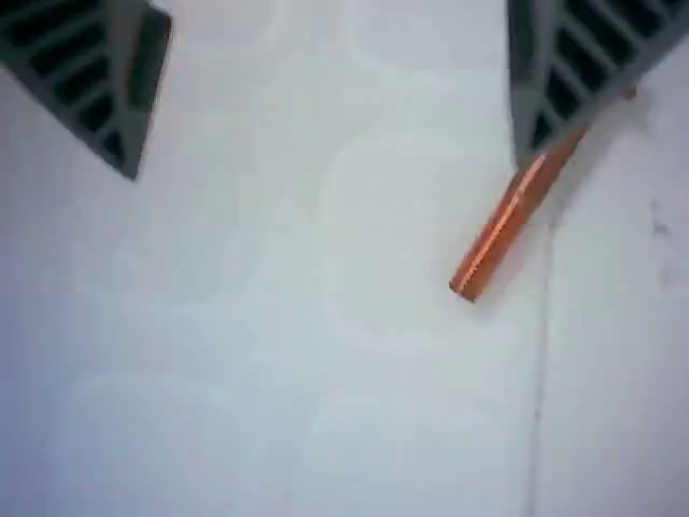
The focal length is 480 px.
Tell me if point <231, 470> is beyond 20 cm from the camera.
yes
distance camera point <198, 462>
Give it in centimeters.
27.6
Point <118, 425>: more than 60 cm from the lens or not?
no
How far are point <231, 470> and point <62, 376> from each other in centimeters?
10.9
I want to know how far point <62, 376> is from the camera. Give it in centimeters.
27.6
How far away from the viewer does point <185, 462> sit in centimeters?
27.6
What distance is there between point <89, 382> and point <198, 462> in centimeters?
7.6
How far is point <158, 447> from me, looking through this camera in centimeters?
27.6
